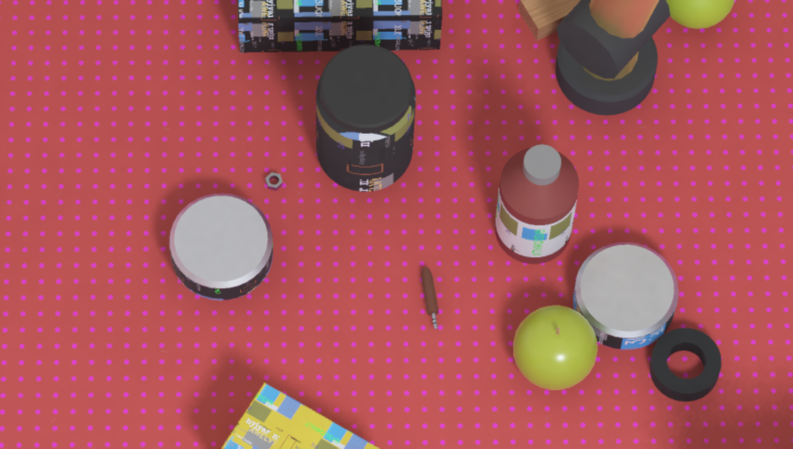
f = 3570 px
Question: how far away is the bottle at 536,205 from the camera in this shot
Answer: 9.4 ft

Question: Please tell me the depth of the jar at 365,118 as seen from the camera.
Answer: 9.4 ft

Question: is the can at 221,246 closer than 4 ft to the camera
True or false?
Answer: false

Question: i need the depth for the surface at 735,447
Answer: 9.5 ft

